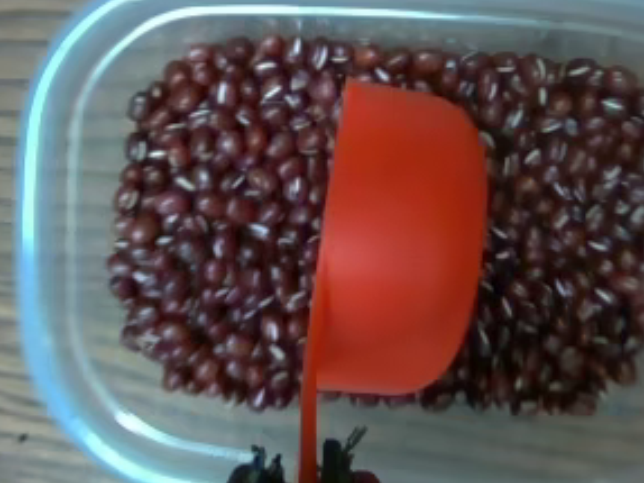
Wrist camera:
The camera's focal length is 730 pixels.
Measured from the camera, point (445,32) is 0.167 m away.
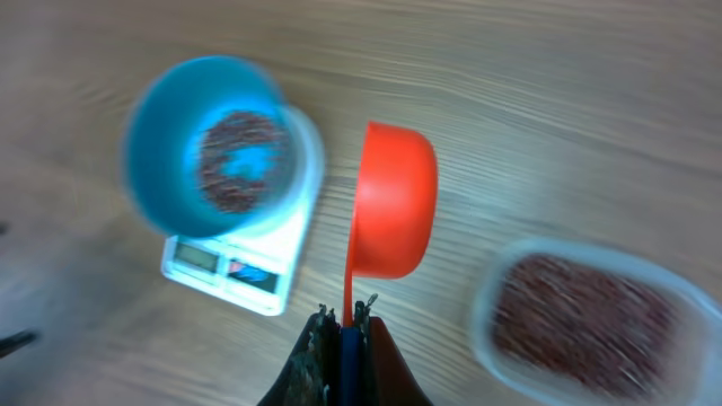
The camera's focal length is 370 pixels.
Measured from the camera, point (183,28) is 0.473 m away.
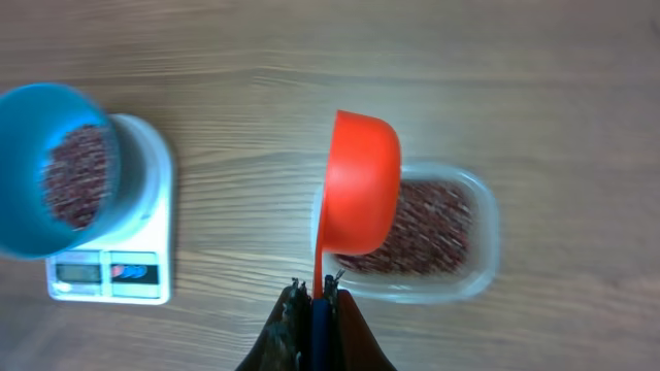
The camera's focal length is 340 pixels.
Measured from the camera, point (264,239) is 0.383 m away.
